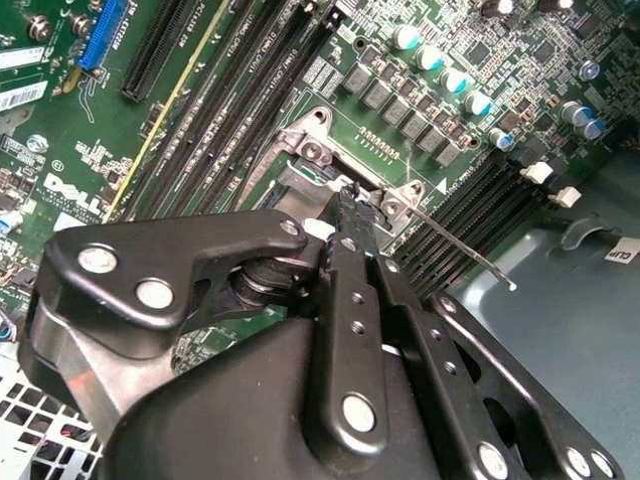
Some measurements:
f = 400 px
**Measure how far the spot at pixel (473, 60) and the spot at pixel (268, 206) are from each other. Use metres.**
I'd say 0.11 metres.

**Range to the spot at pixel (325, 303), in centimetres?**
9 centimetres from the camera.

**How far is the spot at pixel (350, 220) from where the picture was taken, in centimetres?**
15 centimetres or so.

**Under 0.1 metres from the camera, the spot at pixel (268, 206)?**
nope

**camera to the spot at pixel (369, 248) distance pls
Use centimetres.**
Somewhere near 14 centimetres.

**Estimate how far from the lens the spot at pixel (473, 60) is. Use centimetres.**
About 16 centimetres.

